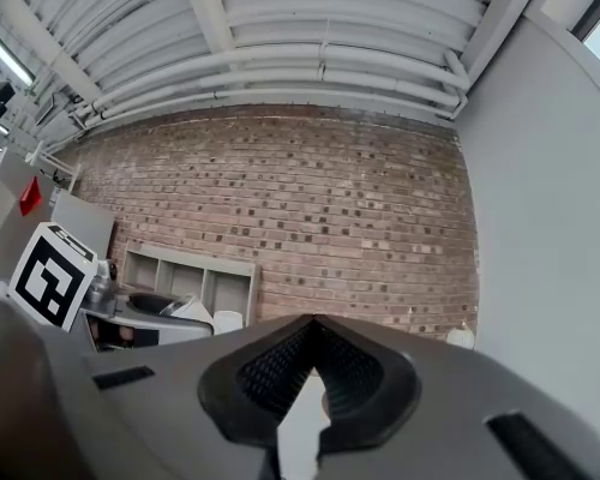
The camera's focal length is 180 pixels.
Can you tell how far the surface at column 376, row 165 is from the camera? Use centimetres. roughly 104 cm
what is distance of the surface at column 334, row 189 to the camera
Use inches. roughly 41 in
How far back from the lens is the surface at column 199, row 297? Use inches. roughly 38 in
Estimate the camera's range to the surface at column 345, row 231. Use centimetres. roughly 98 cm
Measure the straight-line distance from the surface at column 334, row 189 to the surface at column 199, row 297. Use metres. roughly 1.00 m
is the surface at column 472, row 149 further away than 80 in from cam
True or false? false
